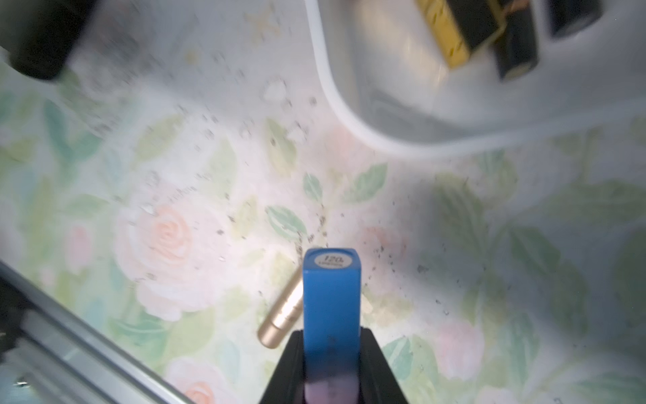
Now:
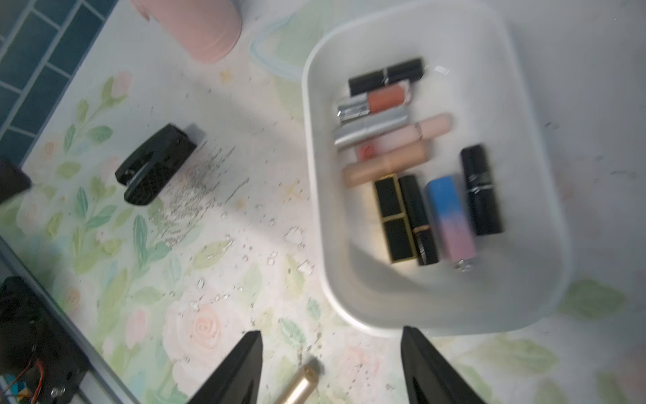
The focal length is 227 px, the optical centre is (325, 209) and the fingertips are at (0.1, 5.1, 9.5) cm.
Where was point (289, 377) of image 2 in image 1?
[288, 277]
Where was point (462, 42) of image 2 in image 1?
out of view
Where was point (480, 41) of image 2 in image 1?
out of view
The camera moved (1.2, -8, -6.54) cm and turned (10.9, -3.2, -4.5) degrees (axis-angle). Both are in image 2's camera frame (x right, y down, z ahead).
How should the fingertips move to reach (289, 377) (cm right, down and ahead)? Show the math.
Same point in image 1: (288, 277)
Lens distortion: small, but non-square pixels can throw off triangulation
Depth ≈ 23.1 cm
Right of the camera ≈ -3.8 cm
Down from the camera ≈ 16.0 cm
Offset = (right, down, depth) - fingertips = (-3.8, 16.0, 23.1) - (0.1, 5.1, 9.5) = (-3.9, 10.9, 13.6) cm
Between the fingers? no
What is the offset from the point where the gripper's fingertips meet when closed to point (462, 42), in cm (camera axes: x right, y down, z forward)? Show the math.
Same point in image 1: out of view, so can't triangulate
Depth ≈ 20.9 cm
Right of the camera ≈ 12.6 cm
Down from the camera ≈ -14.4 cm
Offset = (right, down, depth) - fingertips = (12.6, -14.4, 20.9) - (0.1, 5.1, 9.5) = (12.5, -19.5, 11.4) cm
Between the fingers? no
